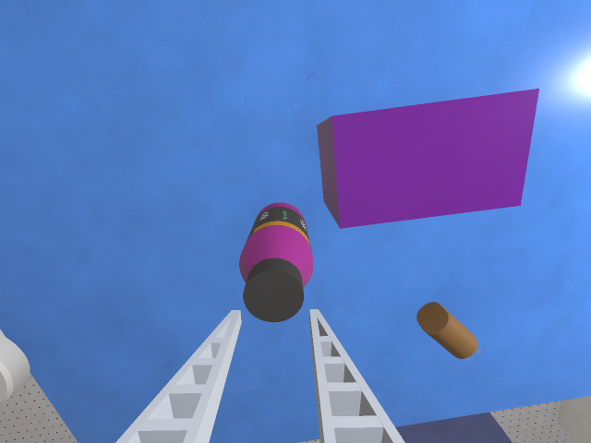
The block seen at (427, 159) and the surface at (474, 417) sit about 78 in from each other.
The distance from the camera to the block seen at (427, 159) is 5 in.
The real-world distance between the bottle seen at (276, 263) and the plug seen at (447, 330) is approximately 8 in.
